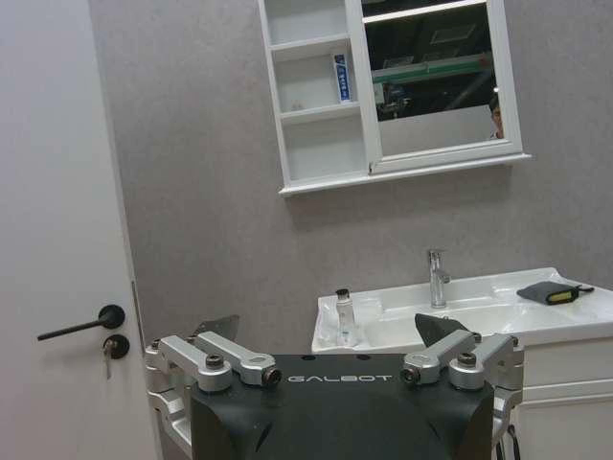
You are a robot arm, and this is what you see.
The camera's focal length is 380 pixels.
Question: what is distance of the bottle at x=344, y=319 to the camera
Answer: 95.7 centimetres.

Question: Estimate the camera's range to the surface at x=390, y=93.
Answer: 120.9 centimetres.

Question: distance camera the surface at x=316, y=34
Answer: 124.7 centimetres.

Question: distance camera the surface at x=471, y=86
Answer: 119.2 centimetres.

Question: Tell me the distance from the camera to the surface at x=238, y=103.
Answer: 129.4 centimetres.

